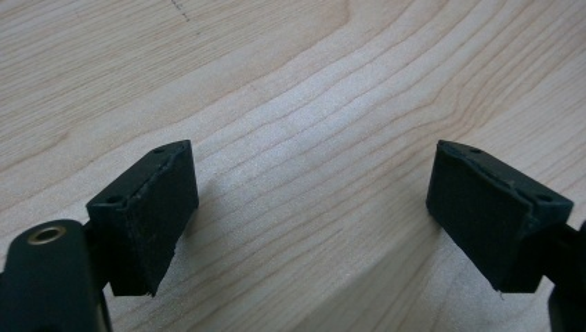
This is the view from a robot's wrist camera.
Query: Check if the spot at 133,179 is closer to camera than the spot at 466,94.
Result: Yes.
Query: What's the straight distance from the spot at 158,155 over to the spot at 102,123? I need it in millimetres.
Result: 52
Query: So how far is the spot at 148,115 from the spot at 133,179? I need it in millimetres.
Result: 57
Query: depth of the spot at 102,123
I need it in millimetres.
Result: 115
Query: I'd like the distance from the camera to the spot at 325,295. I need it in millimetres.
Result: 92
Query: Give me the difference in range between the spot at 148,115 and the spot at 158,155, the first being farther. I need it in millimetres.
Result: 36
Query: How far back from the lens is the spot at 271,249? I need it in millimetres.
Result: 98
